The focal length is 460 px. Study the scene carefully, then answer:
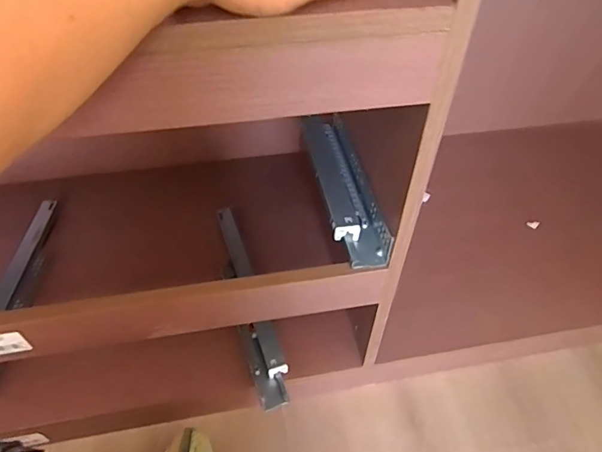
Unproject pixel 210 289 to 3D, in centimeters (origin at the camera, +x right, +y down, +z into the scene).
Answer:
(-10.3, 7.2, 52.4)

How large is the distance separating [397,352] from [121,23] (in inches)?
27.44

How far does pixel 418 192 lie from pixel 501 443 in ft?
1.723

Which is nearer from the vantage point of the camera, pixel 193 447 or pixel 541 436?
pixel 193 447

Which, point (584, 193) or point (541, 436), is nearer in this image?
point (541, 436)

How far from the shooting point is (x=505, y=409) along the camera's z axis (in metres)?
0.781

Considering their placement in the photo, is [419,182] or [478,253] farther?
[478,253]

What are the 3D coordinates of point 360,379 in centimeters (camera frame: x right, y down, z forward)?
(10.2, 26.5, 78.9)

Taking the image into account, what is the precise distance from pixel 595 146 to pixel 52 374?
3.838 feet

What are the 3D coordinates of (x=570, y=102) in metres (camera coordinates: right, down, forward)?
(0.717, -0.327, 1.218)

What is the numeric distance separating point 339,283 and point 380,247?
0.216 ft

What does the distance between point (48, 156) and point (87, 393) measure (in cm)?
55.3

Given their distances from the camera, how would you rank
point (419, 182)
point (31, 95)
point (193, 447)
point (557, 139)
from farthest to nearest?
point (557, 139) → point (193, 447) → point (419, 182) → point (31, 95)

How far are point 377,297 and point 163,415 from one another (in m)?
0.414

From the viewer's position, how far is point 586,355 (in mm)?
848

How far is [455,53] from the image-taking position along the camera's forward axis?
1.133 feet

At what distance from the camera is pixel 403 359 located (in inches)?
31.25

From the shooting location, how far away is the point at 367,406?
2.520 feet

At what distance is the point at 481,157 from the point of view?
1.074 m

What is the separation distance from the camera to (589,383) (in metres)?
0.811

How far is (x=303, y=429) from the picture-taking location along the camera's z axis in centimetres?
74.3

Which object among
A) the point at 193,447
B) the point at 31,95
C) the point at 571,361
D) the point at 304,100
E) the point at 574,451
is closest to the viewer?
the point at 31,95

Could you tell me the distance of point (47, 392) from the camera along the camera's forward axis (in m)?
0.708
